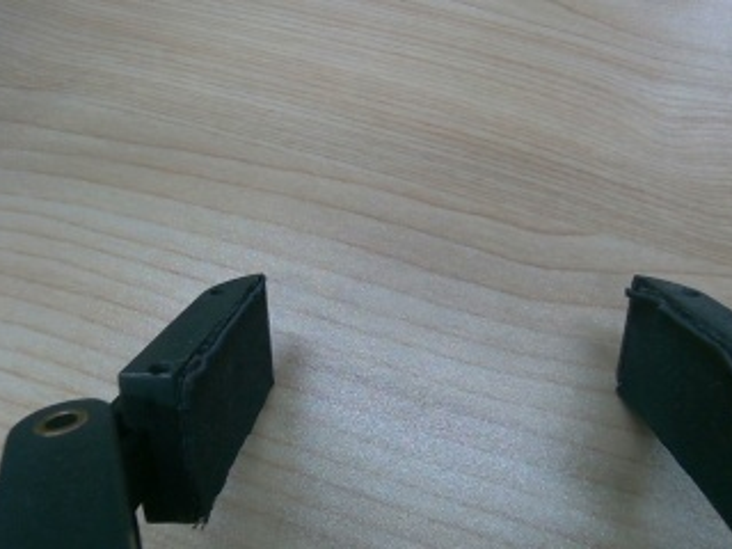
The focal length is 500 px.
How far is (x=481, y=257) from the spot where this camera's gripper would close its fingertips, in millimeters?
16

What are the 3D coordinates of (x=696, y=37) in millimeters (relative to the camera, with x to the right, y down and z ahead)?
(105, -75, 150)

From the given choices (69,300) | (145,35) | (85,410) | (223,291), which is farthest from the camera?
(145,35)

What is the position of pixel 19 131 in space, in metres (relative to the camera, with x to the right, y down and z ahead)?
(-0.098, -0.041, 0.148)

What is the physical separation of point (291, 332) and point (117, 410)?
49 mm

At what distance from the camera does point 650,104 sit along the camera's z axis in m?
0.137

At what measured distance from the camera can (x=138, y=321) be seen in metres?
0.116

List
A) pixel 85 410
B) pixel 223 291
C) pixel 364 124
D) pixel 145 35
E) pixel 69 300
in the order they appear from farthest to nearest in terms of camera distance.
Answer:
1. pixel 145 35
2. pixel 364 124
3. pixel 69 300
4. pixel 223 291
5. pixel 85 410

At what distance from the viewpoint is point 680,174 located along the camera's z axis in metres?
0.125

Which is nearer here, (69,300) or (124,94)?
(69,300)

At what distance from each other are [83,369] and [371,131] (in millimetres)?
91

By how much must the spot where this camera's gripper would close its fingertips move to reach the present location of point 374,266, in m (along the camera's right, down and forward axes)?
(-0.015, -0.008, 0.007)

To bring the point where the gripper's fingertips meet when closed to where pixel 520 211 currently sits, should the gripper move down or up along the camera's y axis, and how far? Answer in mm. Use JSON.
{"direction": "up", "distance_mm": 22}

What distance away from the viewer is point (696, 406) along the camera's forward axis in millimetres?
68

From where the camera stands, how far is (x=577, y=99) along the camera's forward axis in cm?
14.0

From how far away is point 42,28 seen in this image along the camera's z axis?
0.171 m

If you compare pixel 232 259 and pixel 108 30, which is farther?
pixel 108 30

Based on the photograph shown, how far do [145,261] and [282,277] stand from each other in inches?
1.34

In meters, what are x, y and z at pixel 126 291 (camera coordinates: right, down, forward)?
(-0.055, 0.004, 0.120)

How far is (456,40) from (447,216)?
0.069 metres

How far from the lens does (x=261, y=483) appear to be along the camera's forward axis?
0.097 meters

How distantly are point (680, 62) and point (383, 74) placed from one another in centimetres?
9.1

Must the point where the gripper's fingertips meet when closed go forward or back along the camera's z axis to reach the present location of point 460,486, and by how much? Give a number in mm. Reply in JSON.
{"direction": "back", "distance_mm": 18}

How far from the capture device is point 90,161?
14.0cm

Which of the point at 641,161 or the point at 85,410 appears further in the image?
the point at 641,161

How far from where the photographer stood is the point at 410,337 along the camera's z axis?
109mm
